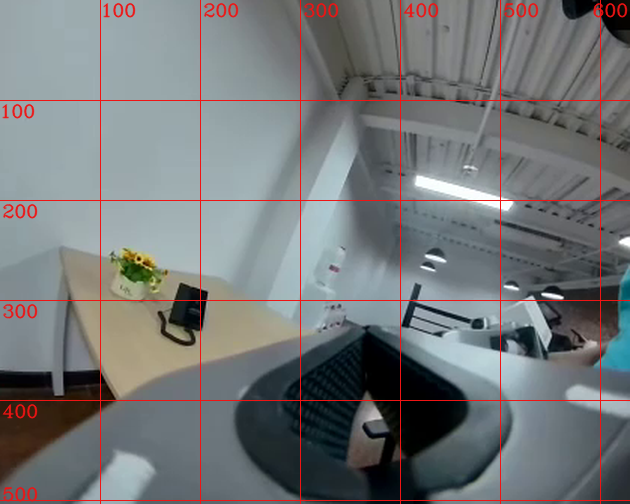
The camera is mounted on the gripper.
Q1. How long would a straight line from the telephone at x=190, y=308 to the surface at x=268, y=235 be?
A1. 1.05 meters

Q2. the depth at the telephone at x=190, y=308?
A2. 0.75 meters

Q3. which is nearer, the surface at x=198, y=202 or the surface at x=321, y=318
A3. The surface at x=198, y=202

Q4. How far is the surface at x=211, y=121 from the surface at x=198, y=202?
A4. 0.43 meters

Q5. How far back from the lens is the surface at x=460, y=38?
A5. 0.91 meters

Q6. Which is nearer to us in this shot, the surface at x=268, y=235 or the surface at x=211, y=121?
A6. The surface at x=211, y=121

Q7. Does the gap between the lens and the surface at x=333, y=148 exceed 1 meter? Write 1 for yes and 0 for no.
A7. 1

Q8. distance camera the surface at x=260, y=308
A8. 1.27 meters

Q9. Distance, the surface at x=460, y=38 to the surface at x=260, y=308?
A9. 2.14 meters

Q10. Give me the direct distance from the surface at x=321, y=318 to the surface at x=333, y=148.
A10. 1.54 meters

